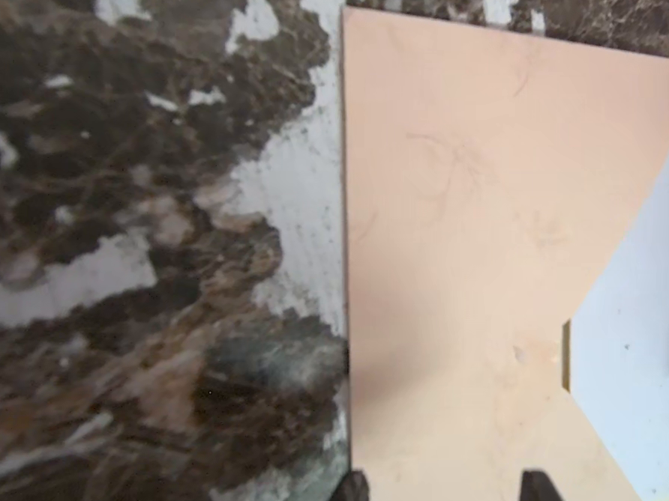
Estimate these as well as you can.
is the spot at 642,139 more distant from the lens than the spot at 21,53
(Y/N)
Y
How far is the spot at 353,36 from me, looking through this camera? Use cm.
10.4 cm
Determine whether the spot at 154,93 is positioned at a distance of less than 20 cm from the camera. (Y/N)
Y
